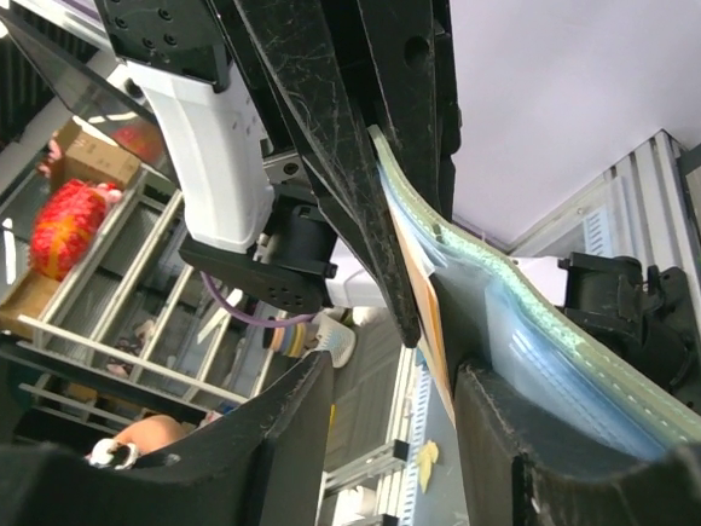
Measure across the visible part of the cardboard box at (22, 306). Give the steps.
Real size ~ 40.5 cm
Endpoints: (9, 332), (39, 274)
Apparent size = sqrt((39 - 9)**2 + (332 - 274)**2) = 65 px
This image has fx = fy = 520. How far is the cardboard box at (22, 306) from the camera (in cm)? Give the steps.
Distance = focal length * real size / apparent size = 520 * 40.5 / 65 = 324.0 cm
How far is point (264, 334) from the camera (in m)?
3.810
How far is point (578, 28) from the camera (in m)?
0.556
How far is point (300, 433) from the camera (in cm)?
10.0
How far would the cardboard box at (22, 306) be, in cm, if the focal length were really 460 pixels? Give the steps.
Distance = focal length * real size / apparent size = 460 * 40.5 / 65 = 286.6 cm
